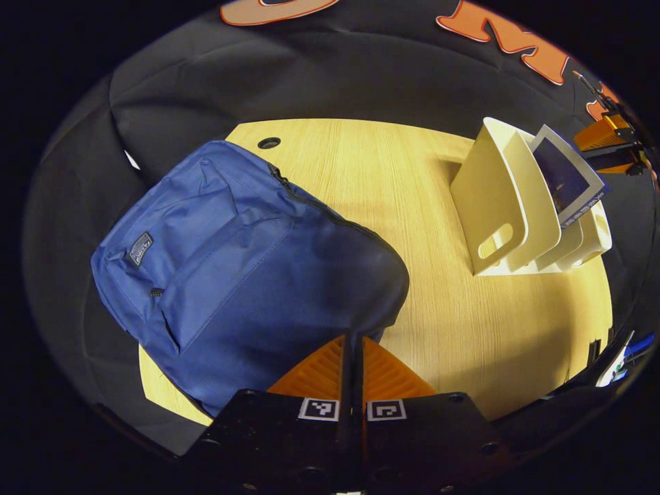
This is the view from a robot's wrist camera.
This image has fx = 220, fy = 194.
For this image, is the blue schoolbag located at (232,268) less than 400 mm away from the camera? Yes.
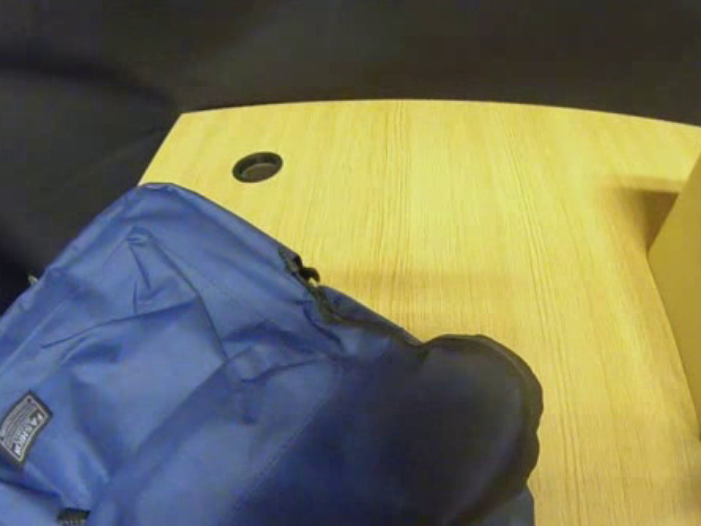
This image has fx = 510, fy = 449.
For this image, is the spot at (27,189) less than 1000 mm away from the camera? Yes.
